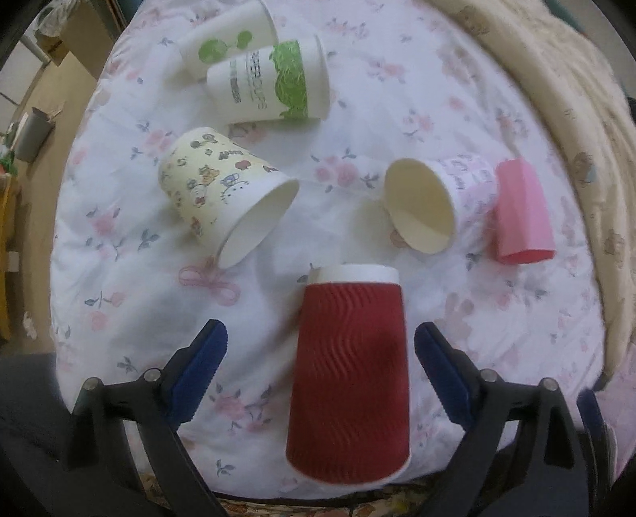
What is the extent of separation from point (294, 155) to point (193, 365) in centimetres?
16.0

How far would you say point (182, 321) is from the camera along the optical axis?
0.518ft

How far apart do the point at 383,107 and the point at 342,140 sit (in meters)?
0.062

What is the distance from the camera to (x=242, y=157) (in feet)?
0.397

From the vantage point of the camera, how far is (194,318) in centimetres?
16.0

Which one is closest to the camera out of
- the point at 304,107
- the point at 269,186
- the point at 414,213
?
the point at 269,186

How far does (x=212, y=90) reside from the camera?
0.129 metres

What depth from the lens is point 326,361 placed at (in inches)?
4.82

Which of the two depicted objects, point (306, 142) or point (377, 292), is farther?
point (306, 142)

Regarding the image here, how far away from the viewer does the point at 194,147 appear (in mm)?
116

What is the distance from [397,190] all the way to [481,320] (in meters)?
0.148

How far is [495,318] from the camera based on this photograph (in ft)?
0.644

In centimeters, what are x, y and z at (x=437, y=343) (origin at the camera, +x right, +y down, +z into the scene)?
(4.9, 3.5, 9.0)

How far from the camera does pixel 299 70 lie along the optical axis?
0.409ft

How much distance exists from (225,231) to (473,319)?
217 millimetres

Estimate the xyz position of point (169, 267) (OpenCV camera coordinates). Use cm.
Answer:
(-11.0, 0.7, 16.0)

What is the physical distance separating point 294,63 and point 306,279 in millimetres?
150

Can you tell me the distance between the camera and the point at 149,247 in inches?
6.32

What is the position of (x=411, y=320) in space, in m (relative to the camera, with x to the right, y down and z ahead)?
(0.075, 0.050, 0.185)

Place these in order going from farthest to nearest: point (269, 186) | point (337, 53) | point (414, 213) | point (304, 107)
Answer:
point (337, 53), point (414, 213), point (304, 107), point (269, 186)

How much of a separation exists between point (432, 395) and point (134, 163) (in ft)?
1.078

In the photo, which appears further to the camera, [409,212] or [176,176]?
[409,212]

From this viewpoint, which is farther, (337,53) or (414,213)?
(337,53)
